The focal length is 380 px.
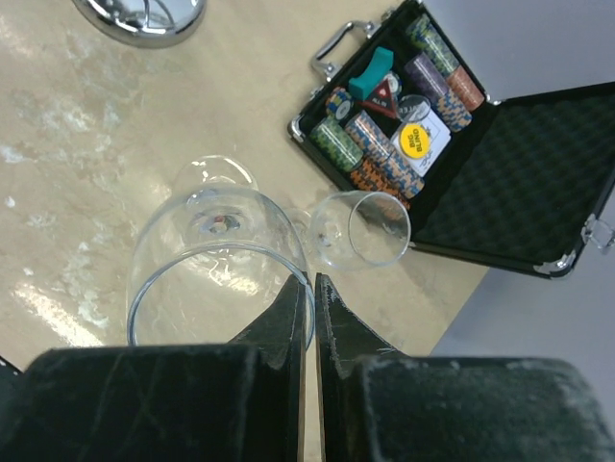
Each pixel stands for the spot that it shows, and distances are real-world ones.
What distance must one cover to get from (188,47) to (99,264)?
0.886ft

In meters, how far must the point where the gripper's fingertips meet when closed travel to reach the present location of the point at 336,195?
0.364

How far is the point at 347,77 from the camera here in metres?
0.498

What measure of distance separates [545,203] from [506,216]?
0.042 meters

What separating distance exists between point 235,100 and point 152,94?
0.317ft

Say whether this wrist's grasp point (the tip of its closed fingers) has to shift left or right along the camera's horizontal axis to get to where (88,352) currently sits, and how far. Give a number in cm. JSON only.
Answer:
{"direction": "left", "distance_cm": 1.9}

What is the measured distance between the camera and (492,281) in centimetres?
63.9

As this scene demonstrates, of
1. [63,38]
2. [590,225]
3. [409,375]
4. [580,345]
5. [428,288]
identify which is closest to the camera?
[409,375]

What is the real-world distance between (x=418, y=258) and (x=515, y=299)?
170 millimetres

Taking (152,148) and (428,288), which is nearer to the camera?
(152,148)

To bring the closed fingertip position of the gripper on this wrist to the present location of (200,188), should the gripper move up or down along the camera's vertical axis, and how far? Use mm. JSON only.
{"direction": "up", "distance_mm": 74}

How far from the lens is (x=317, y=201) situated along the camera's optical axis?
20.16 inches

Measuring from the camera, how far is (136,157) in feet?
1.377

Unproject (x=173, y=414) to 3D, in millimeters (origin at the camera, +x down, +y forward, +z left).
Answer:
(14, 30, 11)

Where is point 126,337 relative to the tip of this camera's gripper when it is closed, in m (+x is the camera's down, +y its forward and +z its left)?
(0.092, 0.261, 0.205)

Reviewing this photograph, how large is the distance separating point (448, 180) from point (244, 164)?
29.6cm

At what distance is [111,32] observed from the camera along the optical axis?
0.405 m

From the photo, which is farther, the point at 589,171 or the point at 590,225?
the point at 589,171

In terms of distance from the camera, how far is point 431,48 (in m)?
0.550

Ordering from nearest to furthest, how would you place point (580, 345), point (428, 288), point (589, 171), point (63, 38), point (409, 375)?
point (409, 375)
point (63, 38)
point (589, 171)
point (580, 345)
point (428, 288)

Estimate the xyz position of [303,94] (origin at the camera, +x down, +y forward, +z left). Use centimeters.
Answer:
(-19.1, 50.7, 1.6)

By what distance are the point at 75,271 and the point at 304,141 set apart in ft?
0.966

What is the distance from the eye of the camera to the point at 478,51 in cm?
61.0

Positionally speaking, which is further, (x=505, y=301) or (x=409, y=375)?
(x=505, y=301)

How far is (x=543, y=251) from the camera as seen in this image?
0.386 metres

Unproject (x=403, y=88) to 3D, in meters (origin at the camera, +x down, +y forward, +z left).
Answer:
(-0.220, 0.557, -0.130)

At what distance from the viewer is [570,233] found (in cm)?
38.2
